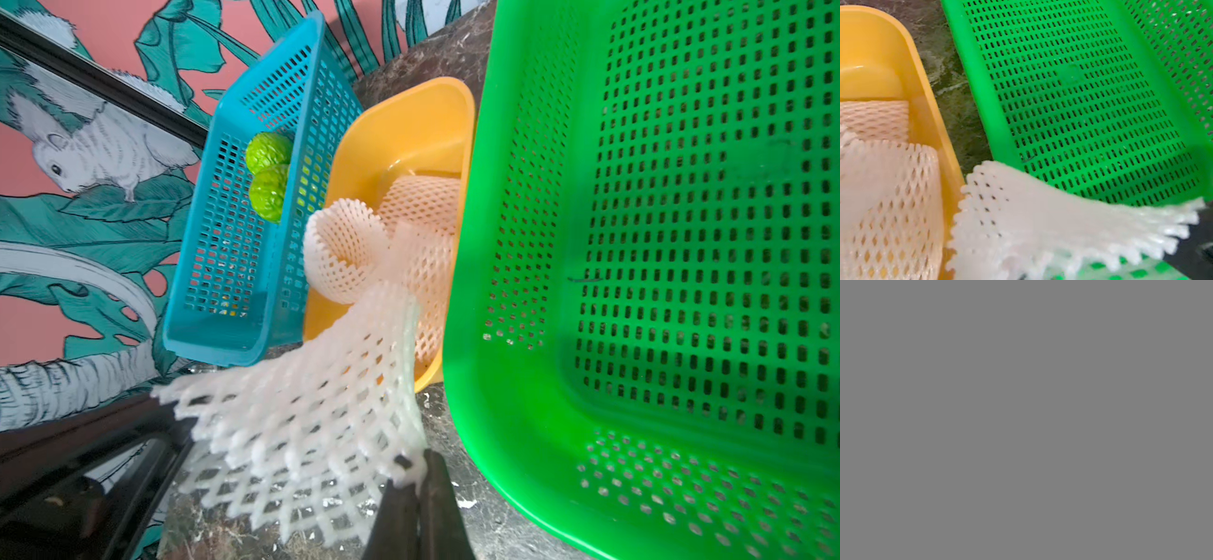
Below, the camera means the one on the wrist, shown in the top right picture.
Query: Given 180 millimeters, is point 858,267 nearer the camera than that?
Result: no
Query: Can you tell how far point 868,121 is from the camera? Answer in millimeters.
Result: 282 millimeters from the camera.
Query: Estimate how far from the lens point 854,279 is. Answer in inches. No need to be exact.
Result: About 9 inches.
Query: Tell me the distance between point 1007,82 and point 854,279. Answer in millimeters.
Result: approx 207 millimeters
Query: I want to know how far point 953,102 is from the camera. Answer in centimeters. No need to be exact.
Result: Its depth is about 34 centimeters.
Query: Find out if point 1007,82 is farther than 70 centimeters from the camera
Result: no
